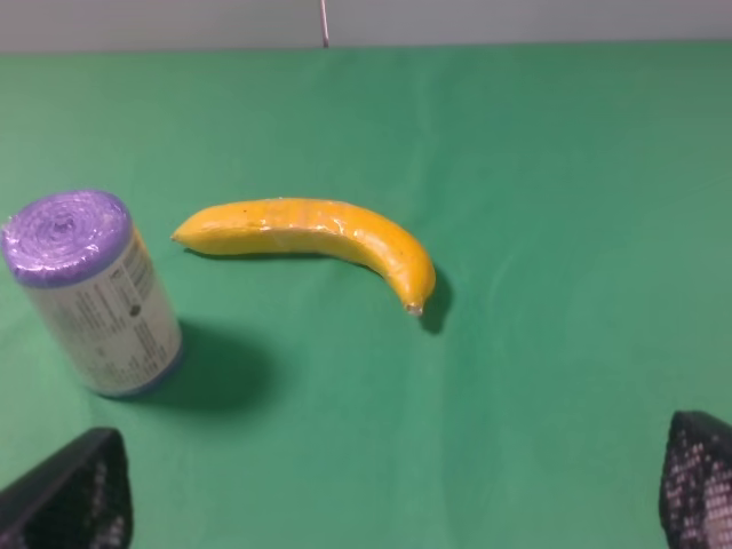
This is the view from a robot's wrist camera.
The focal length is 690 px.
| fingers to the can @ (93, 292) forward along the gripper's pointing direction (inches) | 8.4 |
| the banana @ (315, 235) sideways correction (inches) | left by 1.4 |
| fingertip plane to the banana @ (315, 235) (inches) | 13.1 |
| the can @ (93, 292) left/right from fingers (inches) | left by 5.3 |
